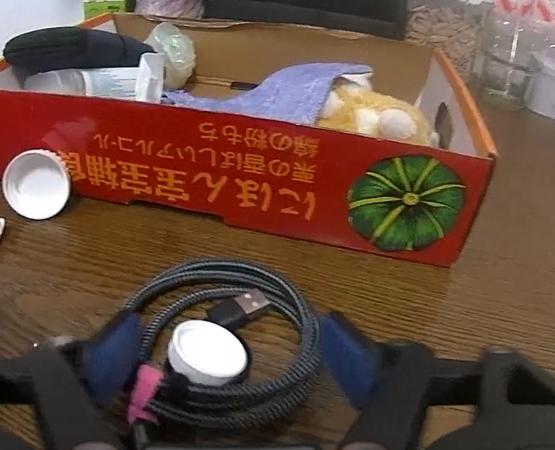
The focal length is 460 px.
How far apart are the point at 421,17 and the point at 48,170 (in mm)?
461

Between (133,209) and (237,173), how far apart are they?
0.239 feet

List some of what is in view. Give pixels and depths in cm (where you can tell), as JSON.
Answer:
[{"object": "coiled braided charging cable", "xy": [231, 315]}, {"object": "white round puck", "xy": [209, 350], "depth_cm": 17.0}]

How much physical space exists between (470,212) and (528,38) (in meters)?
0.409

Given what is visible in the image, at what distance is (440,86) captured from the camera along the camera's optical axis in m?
0.344

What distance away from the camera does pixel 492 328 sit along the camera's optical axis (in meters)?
0.210

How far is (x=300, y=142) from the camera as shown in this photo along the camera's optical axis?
0.701 ft

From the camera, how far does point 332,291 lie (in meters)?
0.224

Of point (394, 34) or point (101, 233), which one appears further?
point (394, 34)

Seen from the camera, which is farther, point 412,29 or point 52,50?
point 412,29

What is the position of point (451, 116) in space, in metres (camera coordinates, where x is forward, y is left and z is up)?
(0.296, -0.121, 0.073)

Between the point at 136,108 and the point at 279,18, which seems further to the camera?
the point at 279,18

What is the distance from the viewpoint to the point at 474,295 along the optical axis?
0.749 feet

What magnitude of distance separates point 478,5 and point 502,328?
42.7 cm

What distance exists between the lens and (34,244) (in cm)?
22.9

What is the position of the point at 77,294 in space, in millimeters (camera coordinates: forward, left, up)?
(204, 95, -34)

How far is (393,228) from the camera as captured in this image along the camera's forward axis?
0.765 feet

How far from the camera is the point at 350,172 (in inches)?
8.59
